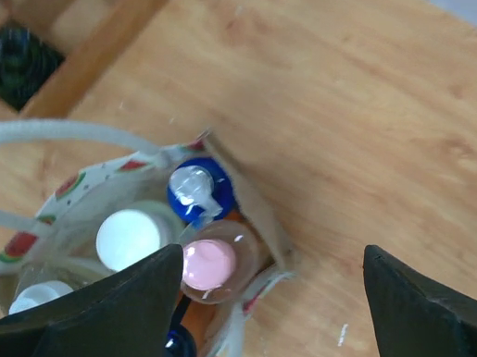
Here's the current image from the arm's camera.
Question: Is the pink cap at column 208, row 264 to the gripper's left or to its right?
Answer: left

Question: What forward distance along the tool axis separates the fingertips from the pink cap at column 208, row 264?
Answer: 3.2 cm

